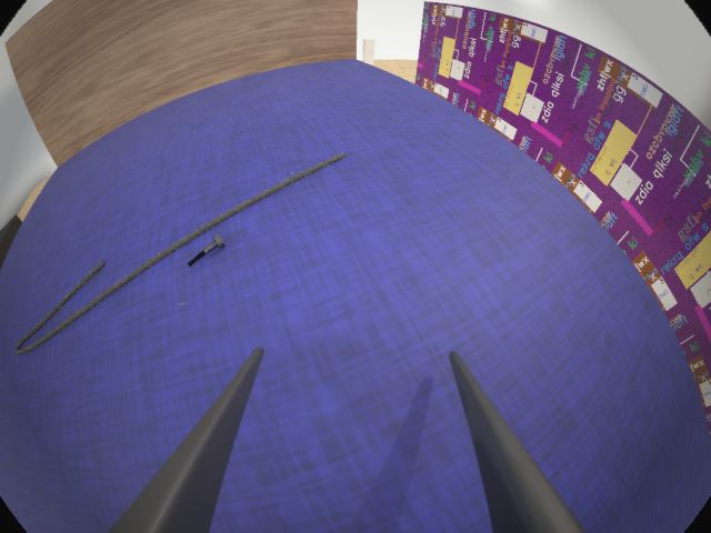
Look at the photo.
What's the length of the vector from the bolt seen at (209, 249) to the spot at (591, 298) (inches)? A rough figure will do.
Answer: 10 in
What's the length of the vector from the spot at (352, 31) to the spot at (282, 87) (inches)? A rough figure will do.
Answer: 11 in
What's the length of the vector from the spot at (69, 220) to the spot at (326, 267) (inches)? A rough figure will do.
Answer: 13 in
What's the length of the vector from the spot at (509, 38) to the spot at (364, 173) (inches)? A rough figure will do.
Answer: 18 in
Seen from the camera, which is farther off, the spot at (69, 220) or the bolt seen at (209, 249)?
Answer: The spot at (69, 220)
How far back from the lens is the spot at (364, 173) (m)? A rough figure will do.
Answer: 0.19 m
